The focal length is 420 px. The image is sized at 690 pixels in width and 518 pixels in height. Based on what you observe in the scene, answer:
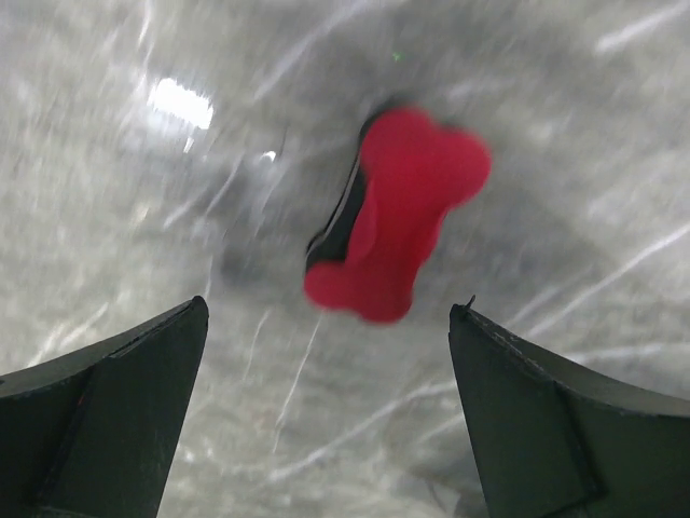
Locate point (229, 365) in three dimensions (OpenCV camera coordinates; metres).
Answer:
(-0.051, 0.046, 0.188)

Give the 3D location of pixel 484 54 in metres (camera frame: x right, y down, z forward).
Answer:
(0.041, -0.061, 0.122)

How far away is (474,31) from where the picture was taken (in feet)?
0.391

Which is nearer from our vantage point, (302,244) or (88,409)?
(88,409)

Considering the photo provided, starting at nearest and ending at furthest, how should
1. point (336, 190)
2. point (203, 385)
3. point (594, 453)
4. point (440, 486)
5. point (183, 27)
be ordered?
point (594, 453) < point (183, 27) < point (336, 190) < point (203, 385) < point (440, 486)

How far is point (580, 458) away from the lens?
7.1 centimetres

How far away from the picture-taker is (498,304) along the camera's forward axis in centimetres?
17.0

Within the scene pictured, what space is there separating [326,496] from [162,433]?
0.164 metres

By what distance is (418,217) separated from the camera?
0.418ft

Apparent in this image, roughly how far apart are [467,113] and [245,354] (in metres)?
0.131

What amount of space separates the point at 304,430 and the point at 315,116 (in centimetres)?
15.4

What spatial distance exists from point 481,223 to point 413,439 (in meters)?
0.124

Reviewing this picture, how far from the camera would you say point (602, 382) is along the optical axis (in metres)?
0.081

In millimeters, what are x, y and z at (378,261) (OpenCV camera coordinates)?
(11, 0, 135)

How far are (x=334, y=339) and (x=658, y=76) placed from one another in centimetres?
14.3

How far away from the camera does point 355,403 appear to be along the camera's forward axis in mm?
202

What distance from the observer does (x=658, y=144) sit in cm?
13.6

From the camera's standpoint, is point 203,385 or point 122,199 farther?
point 203,385

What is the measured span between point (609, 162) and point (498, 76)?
0.050m

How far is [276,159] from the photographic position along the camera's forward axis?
13.9cm

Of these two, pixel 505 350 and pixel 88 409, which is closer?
pixel 88 409

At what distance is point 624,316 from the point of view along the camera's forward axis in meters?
0.174

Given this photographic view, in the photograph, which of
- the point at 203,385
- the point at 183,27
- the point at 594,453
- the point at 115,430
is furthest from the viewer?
the point at 203,385
